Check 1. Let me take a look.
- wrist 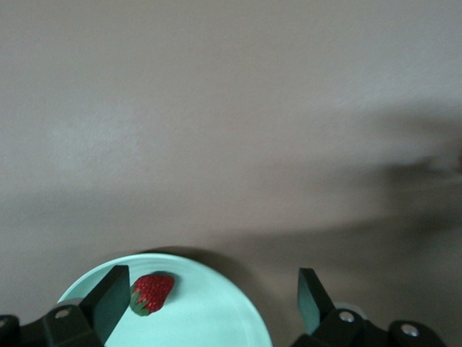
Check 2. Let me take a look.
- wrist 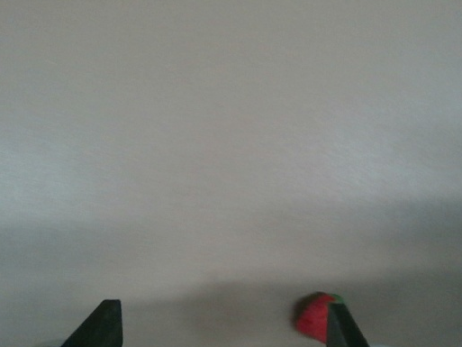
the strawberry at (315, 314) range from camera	22.7 cm.
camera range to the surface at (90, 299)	23.7 cm.
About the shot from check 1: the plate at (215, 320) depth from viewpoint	25.3 cm.
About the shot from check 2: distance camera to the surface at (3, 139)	24.5 cm.
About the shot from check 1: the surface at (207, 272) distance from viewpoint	24.3 cm.
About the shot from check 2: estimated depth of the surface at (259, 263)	24.1 cm.
